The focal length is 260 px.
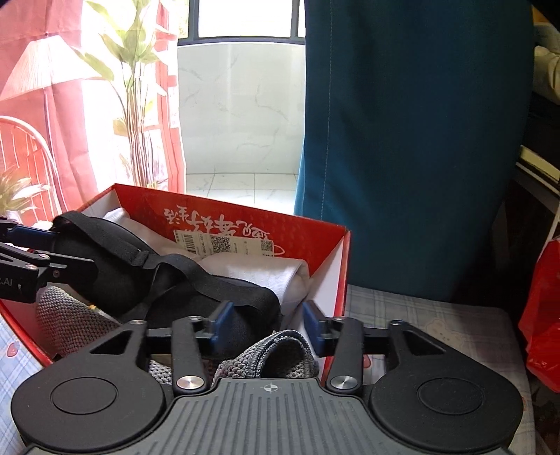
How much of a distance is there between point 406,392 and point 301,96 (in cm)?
191.6

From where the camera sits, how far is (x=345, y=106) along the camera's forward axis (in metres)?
0.251

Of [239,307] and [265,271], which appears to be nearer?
[239,307]

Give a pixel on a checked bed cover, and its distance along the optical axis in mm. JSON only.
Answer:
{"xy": [438, 315], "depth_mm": 318}

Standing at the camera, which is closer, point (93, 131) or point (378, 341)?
point (378, 341)

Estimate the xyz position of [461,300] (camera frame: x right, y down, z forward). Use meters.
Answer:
(0.313, 0.090, 0.330)

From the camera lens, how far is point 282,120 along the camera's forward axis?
1722 millimetres

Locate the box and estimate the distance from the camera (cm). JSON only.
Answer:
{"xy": [245, 224], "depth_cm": 27.4}

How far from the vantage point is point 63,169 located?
1.506 feet

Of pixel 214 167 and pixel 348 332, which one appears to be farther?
pixel 214 167

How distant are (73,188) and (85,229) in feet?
1.538

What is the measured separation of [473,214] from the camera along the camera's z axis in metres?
0.239

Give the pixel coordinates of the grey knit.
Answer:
(277, 357)

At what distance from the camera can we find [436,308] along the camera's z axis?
1.082 feet

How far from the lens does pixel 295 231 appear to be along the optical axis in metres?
0.260

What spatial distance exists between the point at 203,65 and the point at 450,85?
1.784 meters

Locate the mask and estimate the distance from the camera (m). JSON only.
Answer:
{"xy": [168, 284], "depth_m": 0.208}

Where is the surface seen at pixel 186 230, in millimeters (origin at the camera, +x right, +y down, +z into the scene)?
(-97, -17, 304)

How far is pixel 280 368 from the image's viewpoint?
124 millimetres

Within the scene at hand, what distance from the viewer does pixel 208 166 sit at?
1918 millimetres

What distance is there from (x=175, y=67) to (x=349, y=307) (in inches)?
34.67

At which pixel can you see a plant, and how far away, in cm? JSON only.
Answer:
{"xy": [137, 91], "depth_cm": 59.2}
